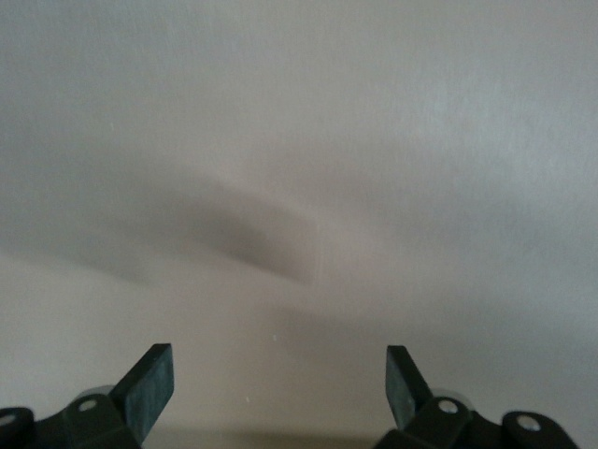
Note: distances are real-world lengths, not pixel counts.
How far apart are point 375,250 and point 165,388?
0.127m

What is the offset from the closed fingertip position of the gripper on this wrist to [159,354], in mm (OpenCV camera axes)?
(-44, -14, -27)

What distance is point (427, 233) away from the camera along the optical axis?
0.675 feet

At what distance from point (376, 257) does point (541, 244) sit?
98mm

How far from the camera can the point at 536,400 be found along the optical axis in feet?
0.847

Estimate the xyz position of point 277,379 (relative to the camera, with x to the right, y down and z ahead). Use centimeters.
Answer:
(-1.7, 10.2, 24.4)

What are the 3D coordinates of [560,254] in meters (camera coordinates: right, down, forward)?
(0.154, 0.016, 0.213)

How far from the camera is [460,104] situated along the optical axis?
0.589 feet

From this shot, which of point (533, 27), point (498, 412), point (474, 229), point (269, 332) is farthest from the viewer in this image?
point (498, 412)

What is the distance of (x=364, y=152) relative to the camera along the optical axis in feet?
0.615

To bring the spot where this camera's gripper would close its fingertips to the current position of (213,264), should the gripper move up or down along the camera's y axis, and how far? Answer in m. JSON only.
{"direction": "up", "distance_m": 0.042}

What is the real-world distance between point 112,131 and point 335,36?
0.118 metres

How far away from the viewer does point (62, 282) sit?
21.0 cm

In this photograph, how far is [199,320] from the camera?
223mm

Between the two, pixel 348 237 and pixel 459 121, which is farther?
pixel 348 237

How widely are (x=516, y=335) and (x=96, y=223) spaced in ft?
0.873

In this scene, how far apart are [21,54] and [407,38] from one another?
0.587 feet

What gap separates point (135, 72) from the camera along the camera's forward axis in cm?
17.0

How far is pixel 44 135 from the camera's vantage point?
0.587 ft

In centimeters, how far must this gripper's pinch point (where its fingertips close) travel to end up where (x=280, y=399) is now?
10.4

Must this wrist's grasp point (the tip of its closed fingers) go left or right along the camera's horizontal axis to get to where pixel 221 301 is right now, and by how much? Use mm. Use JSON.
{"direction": "left", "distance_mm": 38}

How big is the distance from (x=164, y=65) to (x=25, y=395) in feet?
0.774

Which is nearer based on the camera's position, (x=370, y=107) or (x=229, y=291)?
(x=370, y=107)

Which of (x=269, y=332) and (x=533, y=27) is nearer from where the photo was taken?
(x=533, y=27)

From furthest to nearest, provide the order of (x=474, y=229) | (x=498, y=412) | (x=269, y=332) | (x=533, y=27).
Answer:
1. (x=498, y=412)
2. (x=269, y=332)
3. (x=474, y=229)
4. (x=533, y=27)

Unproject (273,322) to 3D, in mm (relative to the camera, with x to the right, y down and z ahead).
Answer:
(-18, 58, 226)

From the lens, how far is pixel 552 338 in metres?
0.237
